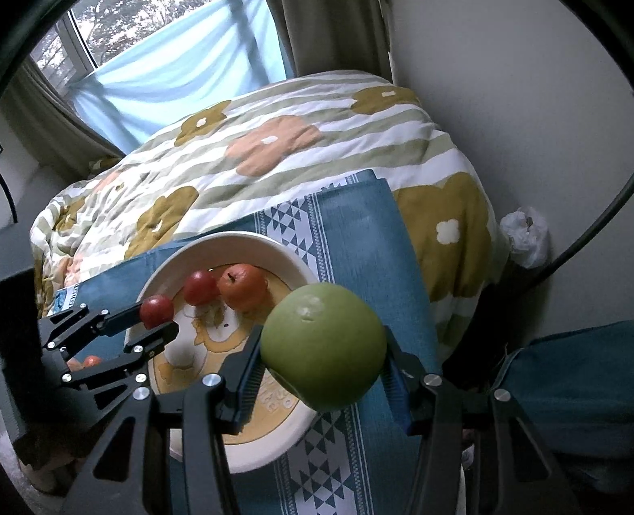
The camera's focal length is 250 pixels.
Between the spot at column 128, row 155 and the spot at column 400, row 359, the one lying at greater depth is the spot at column 128, row 155.
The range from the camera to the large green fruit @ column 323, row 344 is 3.2 inches.
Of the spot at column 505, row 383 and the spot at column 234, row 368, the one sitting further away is the spot at column 505, row 383.
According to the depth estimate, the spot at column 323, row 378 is 3.1 inches from the camera.
